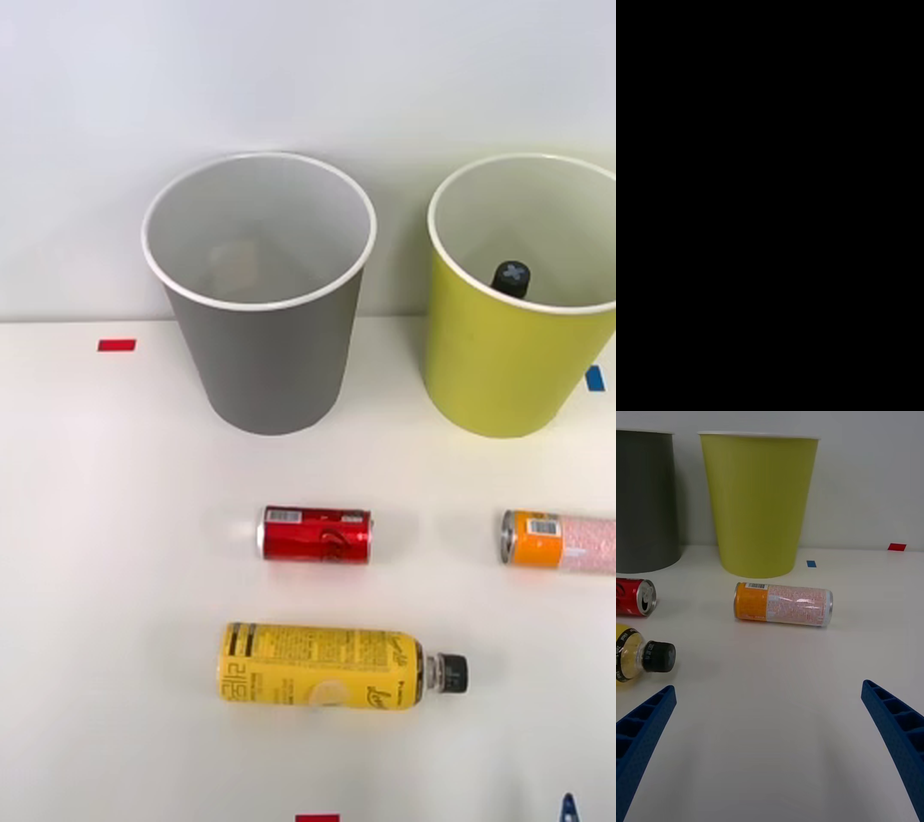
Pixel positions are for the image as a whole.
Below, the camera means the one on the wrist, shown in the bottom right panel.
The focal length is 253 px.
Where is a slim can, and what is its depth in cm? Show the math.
Position in the image: (782, 603)
Opposite edges: (734, 600), (832, 608)
Size in pixels = sqrt((832 - 734)^2 + (608 - 600)^2) = 98 px
Physical size: about 13.1 cm
Depth = focal length * physical size / size in pixels = 253 * 13.1 / 98 = 33.8 cm
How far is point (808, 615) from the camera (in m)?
0.338
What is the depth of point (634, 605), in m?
0.343
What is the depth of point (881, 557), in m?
0.606
